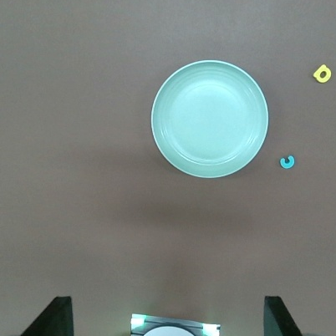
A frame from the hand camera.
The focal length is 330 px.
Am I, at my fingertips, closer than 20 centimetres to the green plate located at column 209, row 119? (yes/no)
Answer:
no
